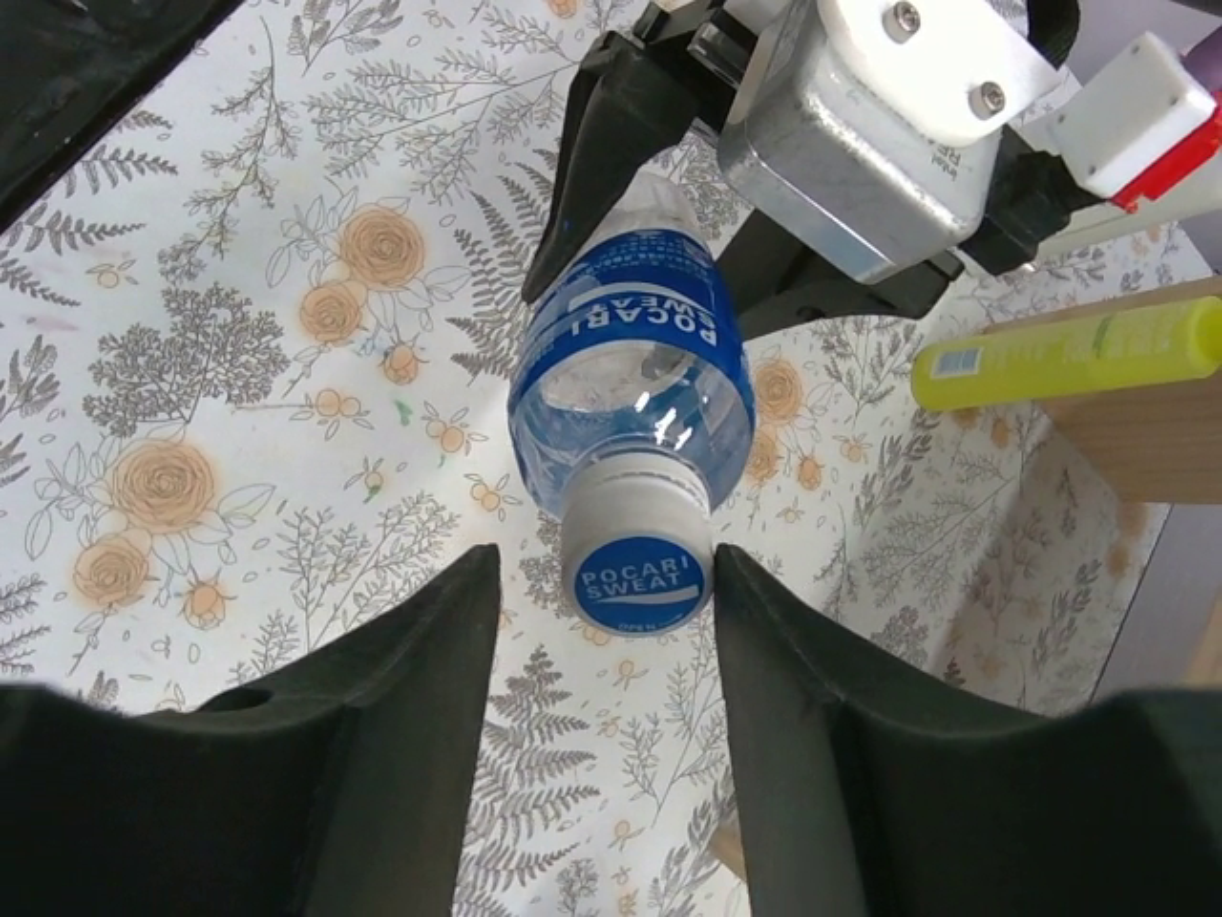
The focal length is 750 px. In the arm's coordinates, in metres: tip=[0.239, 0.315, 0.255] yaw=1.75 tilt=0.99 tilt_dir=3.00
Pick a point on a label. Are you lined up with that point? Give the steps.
Label: pixel (638, 583)
Spot straight below the gripper: (604, 563)
Gap right in the image ~ 0.002 m
Gap up in the image ~ -0.002 m
Image right, in the arm's axes = (cos(yaw), sin(yaw)) = (cos(1.75), sin(1.75)) = (-0.178, 0.984)
Image up, in the arm's axes = (-sin(yaw), cos(yaw)) = (-0.984, -0.178)
Move = gap right * image right + gap up * image up = 0.002 * (-0.178, 0.984) + (-0.002) * (-0.984, -0.178) = (0.002, 0.002) m
Goal = tip + move = (0.239, 0.315) + (0.002, 0.002) = (0.241, 0.317) m
Distance to move = sqrt(0.002**2 + 0.002**2) = 0.003 m
Lined up (within 0.02 m)? 0.003 < 0.02, so yes
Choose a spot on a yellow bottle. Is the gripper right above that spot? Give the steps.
Yellow bottle: pixel (1169, 342)
Spot straight below the gripper: (604, 563)
Gap right in the image ~ 0.332 m
Gap up in the image ~ 0.087 m
Image right, in the arm's axes = (cos(yaw), sin(yaw)) = (cos(1.75), sin(1.75)) = (-0.178, 0.984)
Image up, in the arm's axes = (-sin(yaw), cos(yaw)) = (-0.984, -0.178)
Move = gap right * image right + gap up * image up = 0.332 * (-0.178, 0.984) + 0.087 * (-0.984, -0.178) = (-0.145, 0.311) m
Goal = tip + move = (0.239, 0.315) + (-0.145, 0.311) = (0.094, 0.626) m
Distance to move = sqrt((-0.145)**2 + 0.311**2) = 0.343 m
Lined up (within 0.02 m)? 0.343 >= 0.02, so no
